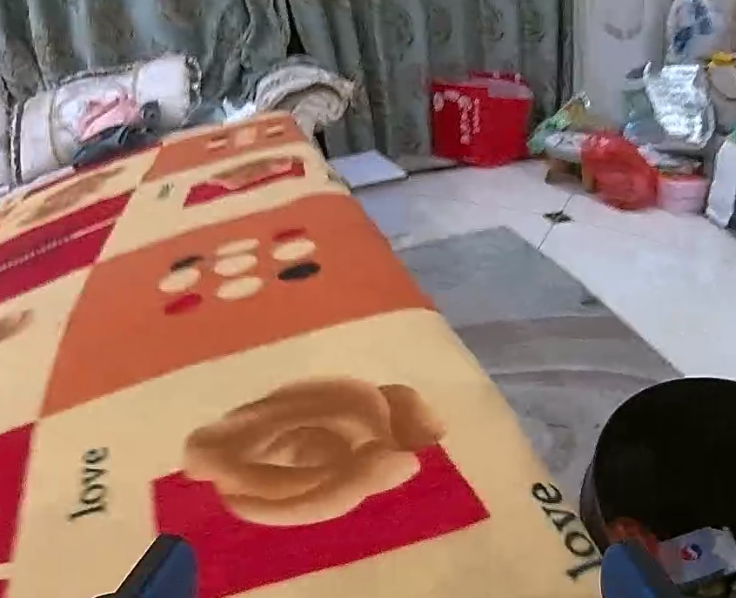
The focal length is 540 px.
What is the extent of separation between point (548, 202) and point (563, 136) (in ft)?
1.144

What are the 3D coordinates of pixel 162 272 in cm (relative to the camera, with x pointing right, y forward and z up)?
(-20.0, 50.1, 3.2)

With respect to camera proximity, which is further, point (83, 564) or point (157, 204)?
point (157, 204)

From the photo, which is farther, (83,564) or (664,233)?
(664,233)

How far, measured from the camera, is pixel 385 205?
62.56 inches

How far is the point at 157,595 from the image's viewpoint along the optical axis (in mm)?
85

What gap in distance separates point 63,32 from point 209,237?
1.624 meters

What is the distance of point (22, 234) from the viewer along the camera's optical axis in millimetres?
726

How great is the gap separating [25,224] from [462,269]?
3.457 feet

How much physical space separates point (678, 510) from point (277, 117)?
0.957 meters

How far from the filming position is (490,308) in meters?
1.254

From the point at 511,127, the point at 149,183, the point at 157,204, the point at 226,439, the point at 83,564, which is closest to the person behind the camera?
the point at 83,564

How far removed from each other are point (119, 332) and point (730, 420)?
0.483 m

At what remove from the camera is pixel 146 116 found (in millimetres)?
1355

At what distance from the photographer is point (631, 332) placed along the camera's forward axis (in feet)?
3.715

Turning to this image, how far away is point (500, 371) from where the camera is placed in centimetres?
105.9

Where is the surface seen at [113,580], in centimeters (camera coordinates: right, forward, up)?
(-13.3, 22.3, -13.5)

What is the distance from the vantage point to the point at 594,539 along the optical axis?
8.93 inches

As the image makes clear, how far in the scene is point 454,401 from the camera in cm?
30.6

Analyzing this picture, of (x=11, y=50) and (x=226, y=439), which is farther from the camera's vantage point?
(x=11, y=50)

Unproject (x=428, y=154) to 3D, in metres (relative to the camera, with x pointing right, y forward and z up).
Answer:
(0.253, 2.276, 0.635)

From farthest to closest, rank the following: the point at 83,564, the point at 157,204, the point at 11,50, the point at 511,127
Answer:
the point at 511,127 > the point at 11,50 > the point at 157,204 > the point at 83,564

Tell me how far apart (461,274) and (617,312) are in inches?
16.29
